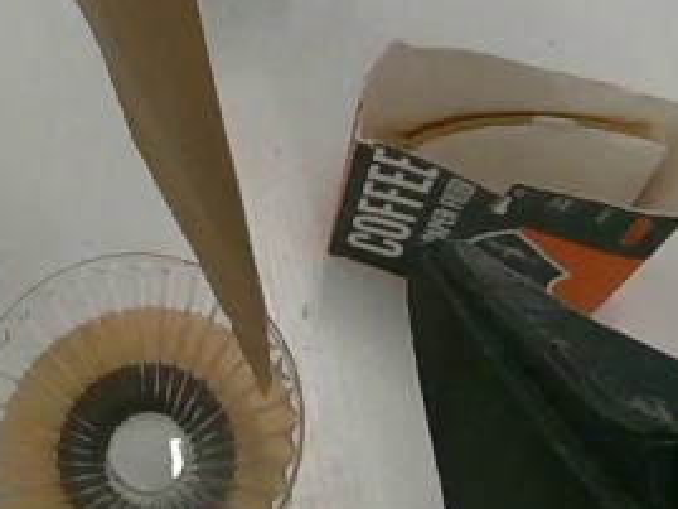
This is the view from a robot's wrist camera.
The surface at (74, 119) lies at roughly 53.0 centimeters from the camera.
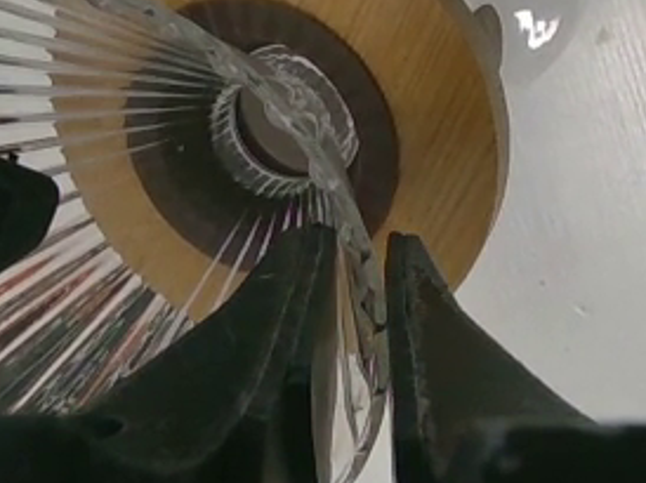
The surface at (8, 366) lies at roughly 19.7 centimeters from the camera.
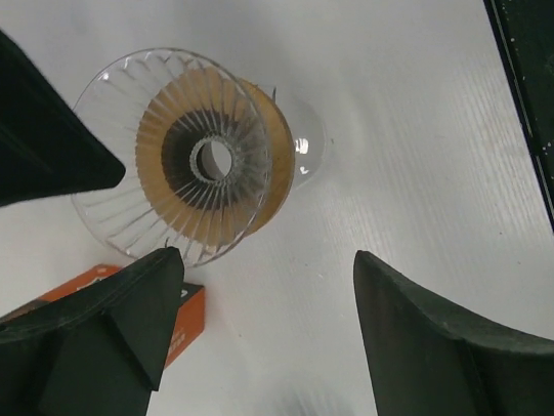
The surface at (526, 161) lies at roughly 31.6 centimeters from the camera.
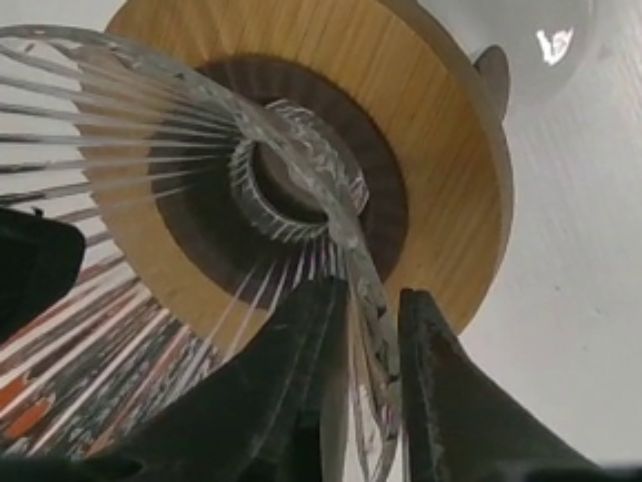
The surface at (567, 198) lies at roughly 31.6 centimeters from the camera.
